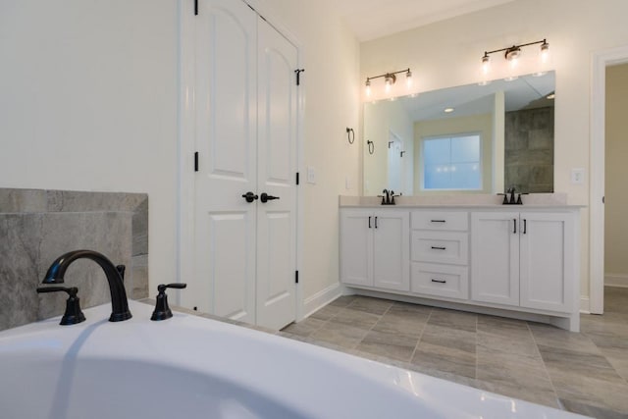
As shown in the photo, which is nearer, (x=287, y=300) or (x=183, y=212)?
(x=183, y=212)

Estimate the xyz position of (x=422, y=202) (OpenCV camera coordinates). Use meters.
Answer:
(1.07, -0.07, 2.91)

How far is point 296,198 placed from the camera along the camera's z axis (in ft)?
7.14

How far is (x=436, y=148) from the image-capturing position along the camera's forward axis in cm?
294

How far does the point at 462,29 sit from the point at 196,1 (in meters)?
2.45

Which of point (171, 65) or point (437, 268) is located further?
point (437, 268)

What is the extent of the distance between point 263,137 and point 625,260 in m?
4.01

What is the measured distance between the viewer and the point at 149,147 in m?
1.20

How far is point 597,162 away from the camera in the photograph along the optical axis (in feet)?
7.47

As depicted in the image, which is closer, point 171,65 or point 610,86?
point 171,65

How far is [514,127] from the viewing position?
101 inches

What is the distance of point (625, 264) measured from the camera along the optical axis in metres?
3.16

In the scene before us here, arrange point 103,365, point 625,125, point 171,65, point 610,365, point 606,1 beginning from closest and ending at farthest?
point 103,365 → point 171,65 → point 610,365 → point 606,1 → point 625,125

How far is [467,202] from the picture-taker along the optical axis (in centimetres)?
271

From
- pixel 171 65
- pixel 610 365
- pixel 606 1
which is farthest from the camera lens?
pixel 606 1

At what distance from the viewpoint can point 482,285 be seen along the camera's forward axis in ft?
7.36

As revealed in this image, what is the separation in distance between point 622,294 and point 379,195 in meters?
2.48

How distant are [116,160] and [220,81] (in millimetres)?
704

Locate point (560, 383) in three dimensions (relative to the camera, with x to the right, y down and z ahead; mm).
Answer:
(1167, 821, 1396)

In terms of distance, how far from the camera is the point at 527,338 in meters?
1.90

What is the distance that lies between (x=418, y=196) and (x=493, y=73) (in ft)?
4.14

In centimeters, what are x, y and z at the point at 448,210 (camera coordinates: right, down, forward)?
(108, 1, 237)

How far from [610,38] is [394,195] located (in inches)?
79.5
